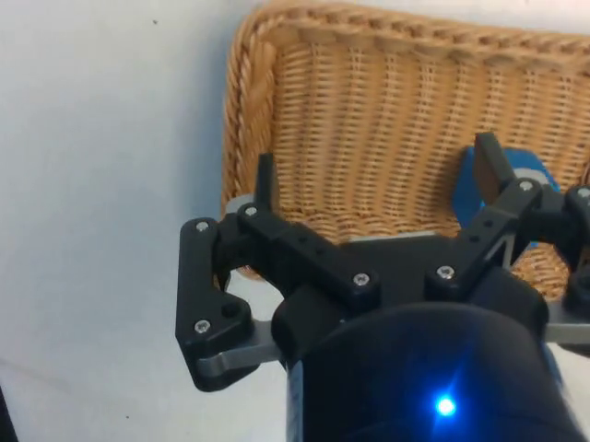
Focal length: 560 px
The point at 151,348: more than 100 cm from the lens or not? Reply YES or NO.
NO
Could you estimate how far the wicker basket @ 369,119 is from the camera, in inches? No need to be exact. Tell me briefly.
Relative to the camera, the wicker basket @ 369,119 sits at a depth of 15 in.
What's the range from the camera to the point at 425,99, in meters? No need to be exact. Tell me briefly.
Measured from the camera, the point at 425,99 is 0.39 m away.
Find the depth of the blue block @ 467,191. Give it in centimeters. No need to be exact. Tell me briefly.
The distance between the lens and the blue block @ 467,191 is 40 cm.
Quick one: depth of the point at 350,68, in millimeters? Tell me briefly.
The estimated depth of the point at 350,68 from the camera is 374 mm.
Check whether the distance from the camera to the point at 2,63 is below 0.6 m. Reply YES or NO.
YES
